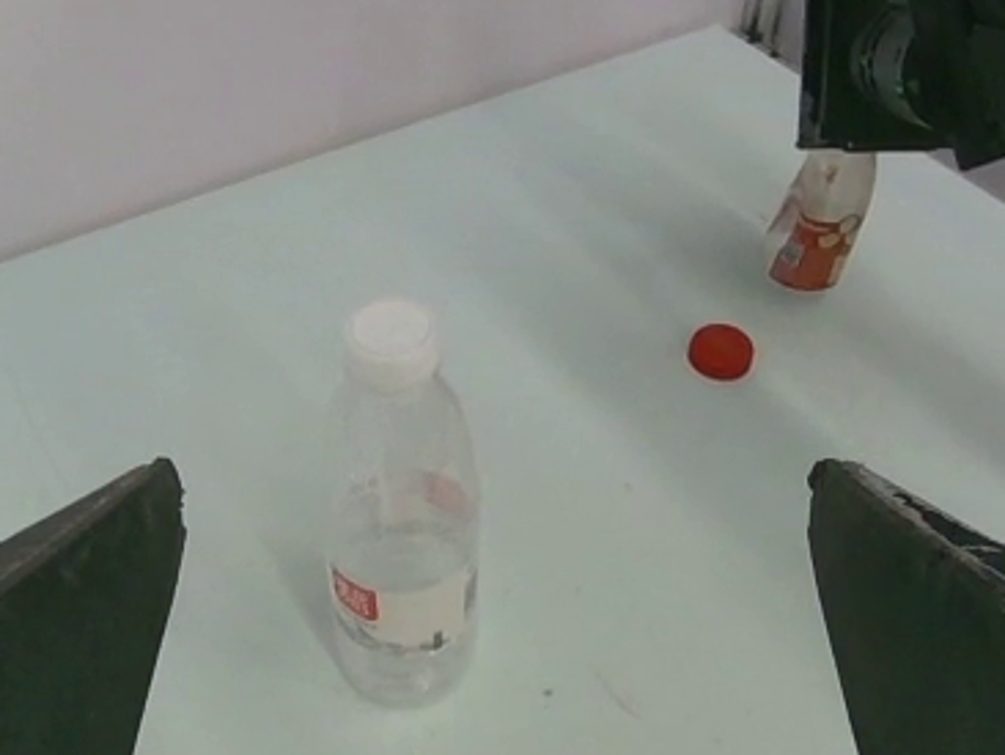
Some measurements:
Which direction word would mislead someone about where the red cap near (720, 352) is relative to the white cap near (391, 339), right or left? -> left
If the red cap near (720, 352) tows the bottle near (402, 533) behind it, which way is the pair heading in the image, left or right? -> right
If the items were numbered upward starting from the bottom of the picture, which of the bottle near (402, 533) or the white cap near (391, 339) gets the larger number? -> the white cap
